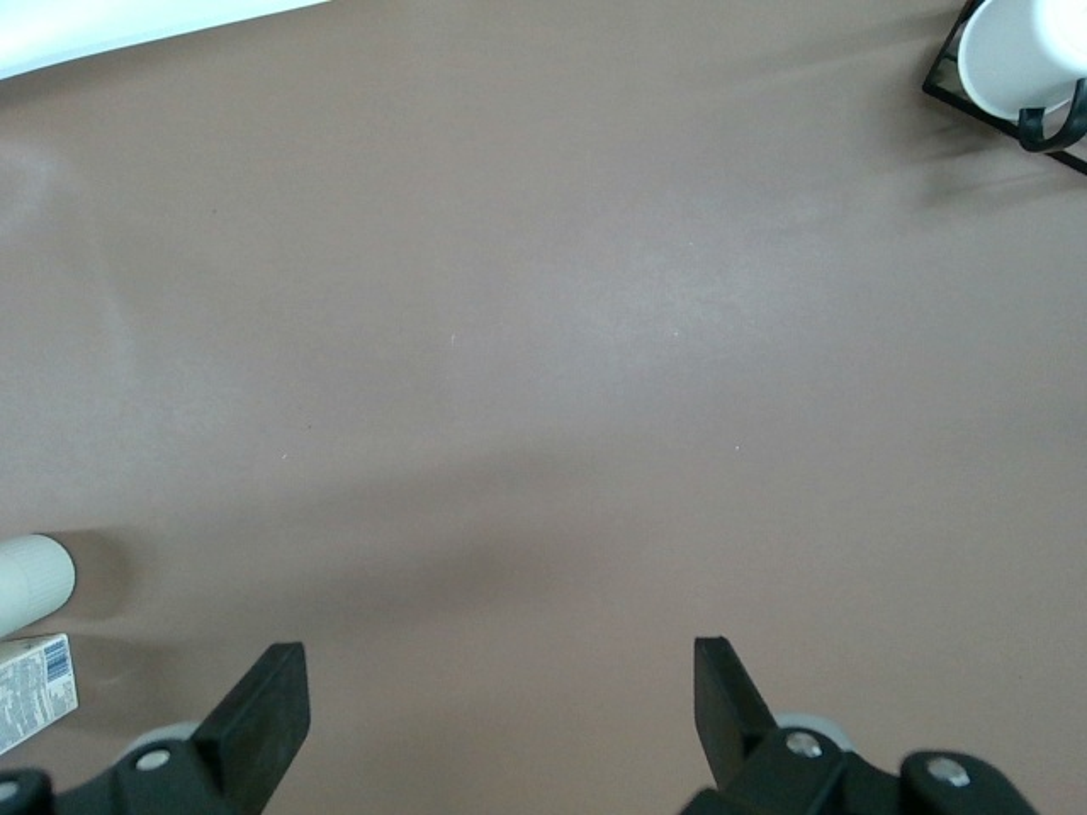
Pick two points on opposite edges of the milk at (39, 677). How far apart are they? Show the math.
True size ~ 7.9 cm
Edge pixels: (39, 637), (39, 732)
Size in the image = 732 - 637 = 95 px
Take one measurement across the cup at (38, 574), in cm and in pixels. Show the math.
True size ~ 7.4 cm
Edge pixels: (38, 535), (38, 620)
Size in the image = 620 - 535 = 85 px
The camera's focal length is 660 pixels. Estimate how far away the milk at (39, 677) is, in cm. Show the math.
Depth = focal length * true size / size in the image = 660 * 7.9 / 95 = 54.9 cm
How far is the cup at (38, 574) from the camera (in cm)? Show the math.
Depth = focal length * true size / size in the image = 660 * 7.4 / 85 = 57.5 cm
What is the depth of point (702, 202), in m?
0.560
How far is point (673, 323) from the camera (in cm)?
56.7
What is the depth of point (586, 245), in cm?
56.7
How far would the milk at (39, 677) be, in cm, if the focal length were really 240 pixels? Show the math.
Depth = focal length * true size / size in the image = 240 * 7.9 / 95 = 20.0 cm
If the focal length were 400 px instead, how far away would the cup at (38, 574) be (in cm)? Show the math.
Depth = focal length * true size / size in the image = 400 * 7.4 / 85 = 34.8 cm
